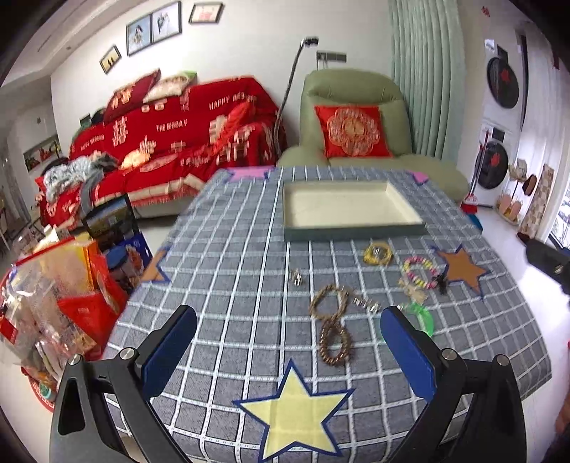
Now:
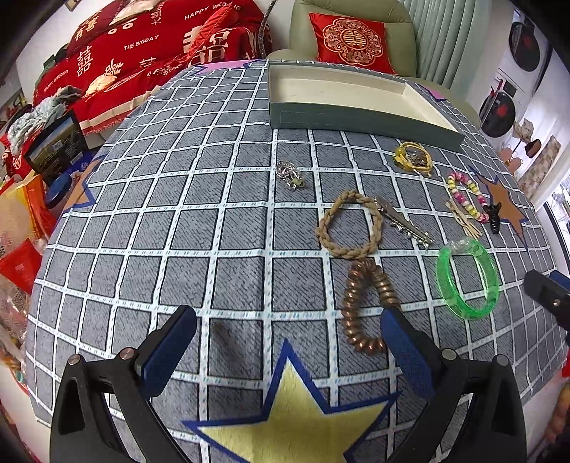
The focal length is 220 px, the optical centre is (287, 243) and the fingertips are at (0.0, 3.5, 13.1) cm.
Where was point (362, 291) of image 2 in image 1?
[332, 336]
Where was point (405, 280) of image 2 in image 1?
[359, 331]
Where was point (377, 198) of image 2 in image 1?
[345, 287]
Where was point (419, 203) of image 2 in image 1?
[376, 285]
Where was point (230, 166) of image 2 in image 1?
[261, 271]
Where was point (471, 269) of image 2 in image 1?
[412, 321]
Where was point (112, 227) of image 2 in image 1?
[188, 300]
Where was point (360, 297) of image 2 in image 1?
[330, 339]
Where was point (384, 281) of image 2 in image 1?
[344, 331]
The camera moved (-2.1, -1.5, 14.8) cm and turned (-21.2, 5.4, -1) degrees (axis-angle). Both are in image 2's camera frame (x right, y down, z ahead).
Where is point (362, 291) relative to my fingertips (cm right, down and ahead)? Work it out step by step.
In image 1: (332, 336)
Lens distortion: small
Without the rotation = (332, 336) rotated by (21.2, -5.4, 1) degrees = (307, 249)
Disparity in x = 307 − 362 = -55 px
Pixels from centre = 307 − 287 = 20 px
Depth = (focal length × move right − pixels from centre × move ahead) ÷ disparity = (220 × (-2.1) − 20 × 14.8) ÷ (-55) = (-462 − 296) ÷ (-55) = -758 ÷ (-55) = 13.8 cm
Right of the camera ≈ 5.0 cm
Down from the camera ≈ 3.2 cm
From the fingertips = (right, down, depth) − fingertips = (5.0, 3.2, 13.8) − (0.0, 3.5, 13.1) = (5.0, -0.3, 0.7) cm
Between the fingers? maybe
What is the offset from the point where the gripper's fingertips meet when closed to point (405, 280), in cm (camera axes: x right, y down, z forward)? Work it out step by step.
In image 1: (359, 331)
Lens distortion: too large to triangulate
Estimated depth ≈ 14.3 cm
Right of the camera ≈ 8.7 cm
Down from the camera ≈ 2.7 cm
From the fingertips = (right, down, depth) − fingertips = (8.7, 2.7, 14.3) − (0.0, 3.5, 13.1) = (8.7, -0.8, 1.2) cm
Between the fingers? no
